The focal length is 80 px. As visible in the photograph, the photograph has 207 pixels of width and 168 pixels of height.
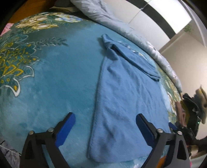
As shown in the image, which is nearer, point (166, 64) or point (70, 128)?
point (70, 128)

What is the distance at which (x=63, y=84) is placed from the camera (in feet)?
0.405

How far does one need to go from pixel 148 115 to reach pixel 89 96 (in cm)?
16.4

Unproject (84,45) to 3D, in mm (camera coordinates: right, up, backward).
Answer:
(-59, 135, -205)

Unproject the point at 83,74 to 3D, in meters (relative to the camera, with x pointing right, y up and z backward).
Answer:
(-0.043, 0.033, -0.154)

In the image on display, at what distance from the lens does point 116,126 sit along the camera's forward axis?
13.1cm

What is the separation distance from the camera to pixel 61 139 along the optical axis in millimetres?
64

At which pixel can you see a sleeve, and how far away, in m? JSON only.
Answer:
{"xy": [136, 60], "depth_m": 0.296}

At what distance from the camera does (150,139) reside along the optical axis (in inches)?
2.44

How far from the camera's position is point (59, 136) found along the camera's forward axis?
61mm

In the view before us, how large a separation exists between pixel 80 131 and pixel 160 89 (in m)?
0.391

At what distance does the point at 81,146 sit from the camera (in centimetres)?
9.2

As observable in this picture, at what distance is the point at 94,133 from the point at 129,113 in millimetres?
84

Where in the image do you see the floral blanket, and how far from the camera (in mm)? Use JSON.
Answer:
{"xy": [45, 77], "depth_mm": 109}

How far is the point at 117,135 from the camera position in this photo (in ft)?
0.407

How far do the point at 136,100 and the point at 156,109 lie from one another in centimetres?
10.9

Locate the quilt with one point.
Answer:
(116,19)

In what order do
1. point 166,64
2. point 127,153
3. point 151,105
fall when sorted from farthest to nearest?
point 166,64
point 151,105
point 127,153

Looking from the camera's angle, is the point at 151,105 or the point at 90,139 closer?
the point at 90,139

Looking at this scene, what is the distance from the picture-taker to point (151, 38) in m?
1.331
